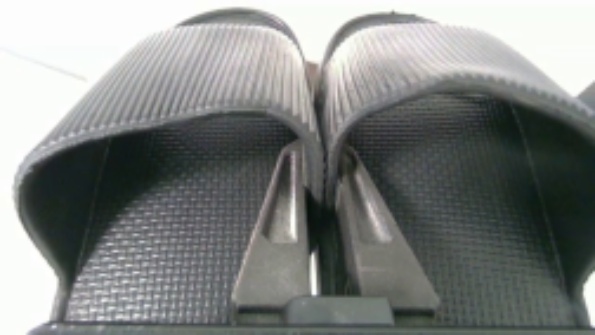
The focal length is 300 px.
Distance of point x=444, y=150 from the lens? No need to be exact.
approx. 5 in
